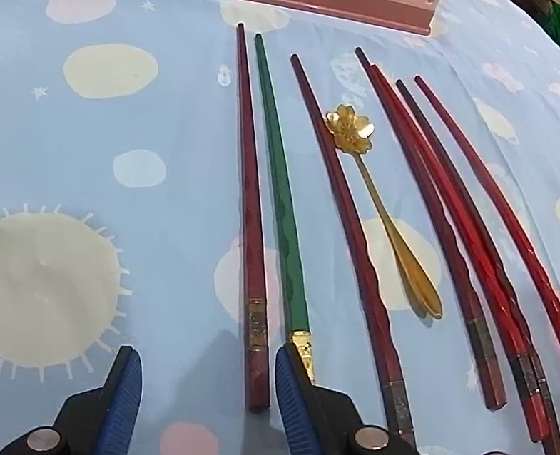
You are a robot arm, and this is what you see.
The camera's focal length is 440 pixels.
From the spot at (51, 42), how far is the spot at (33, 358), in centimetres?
~19.6 centimetres
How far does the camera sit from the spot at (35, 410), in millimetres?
Roughly 116 millimetres from the viewpoint.
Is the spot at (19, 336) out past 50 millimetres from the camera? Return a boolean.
True
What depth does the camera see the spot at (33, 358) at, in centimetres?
I'd say 12.6 centimetres.
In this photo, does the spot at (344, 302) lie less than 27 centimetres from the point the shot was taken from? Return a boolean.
True
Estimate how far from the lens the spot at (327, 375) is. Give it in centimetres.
That's 15.0 centimetres.
